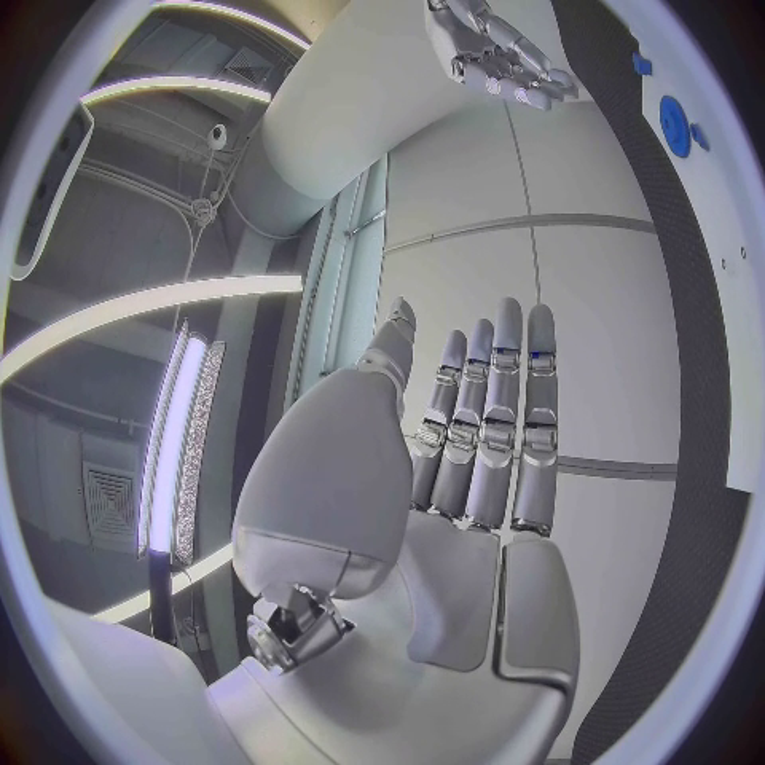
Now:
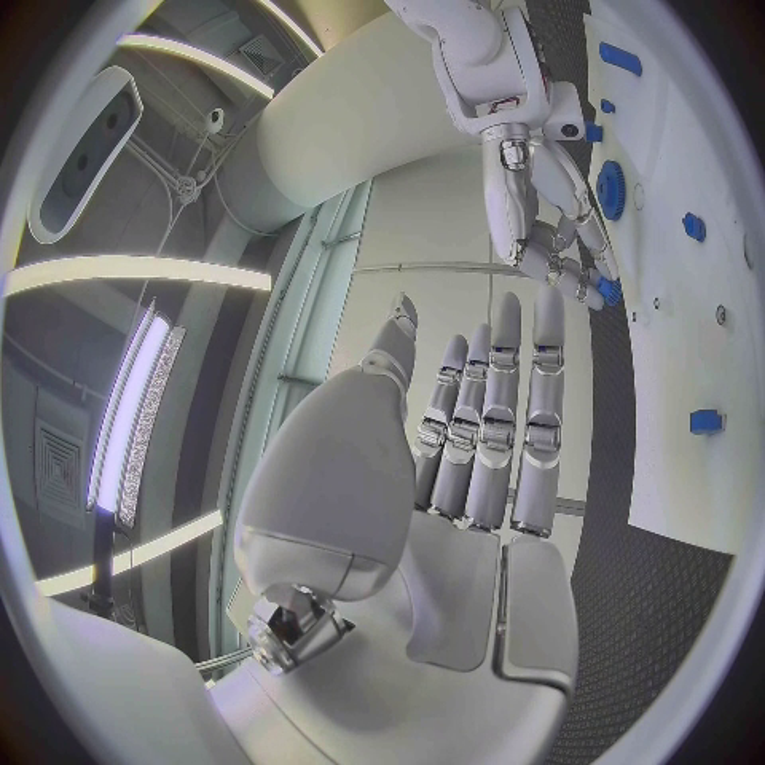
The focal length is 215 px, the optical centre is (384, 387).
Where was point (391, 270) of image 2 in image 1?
[422, 242]
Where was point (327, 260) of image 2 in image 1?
[353, 248]
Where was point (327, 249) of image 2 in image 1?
[351, 237]
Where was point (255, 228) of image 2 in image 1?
[277, 233]
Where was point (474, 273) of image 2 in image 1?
[513, 229]
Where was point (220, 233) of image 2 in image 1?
[243, 246]
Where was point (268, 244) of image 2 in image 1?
[293, 246]
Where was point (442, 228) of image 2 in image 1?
[470, 189]
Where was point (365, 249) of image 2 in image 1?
[392, 227]
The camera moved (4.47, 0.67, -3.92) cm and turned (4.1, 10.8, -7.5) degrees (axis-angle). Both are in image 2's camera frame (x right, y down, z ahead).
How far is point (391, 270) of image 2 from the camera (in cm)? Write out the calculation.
Match in image 1: (422, 242)
Lens distortion: too large to triangulate
Depth by eye ≈ 123.8 cm
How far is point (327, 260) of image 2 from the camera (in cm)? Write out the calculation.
Match in image 1: (353, 248)
Lens distortion: too large to triangulate
Depth by eye ≈ 209.8 cm
